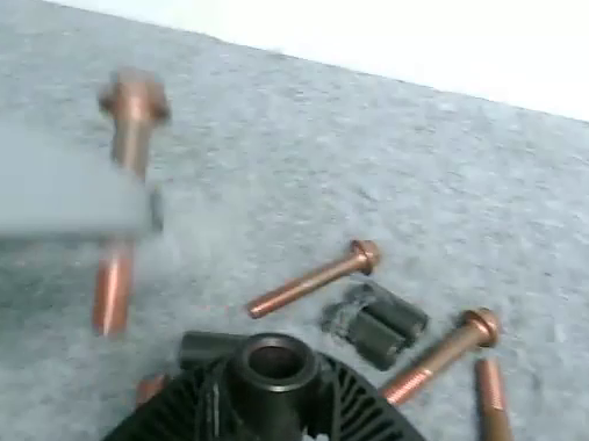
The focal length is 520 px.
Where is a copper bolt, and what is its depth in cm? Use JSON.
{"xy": [363, 257], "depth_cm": 26.5}
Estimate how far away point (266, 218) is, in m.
0.302
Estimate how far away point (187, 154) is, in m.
0.346
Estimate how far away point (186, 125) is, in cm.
37.4
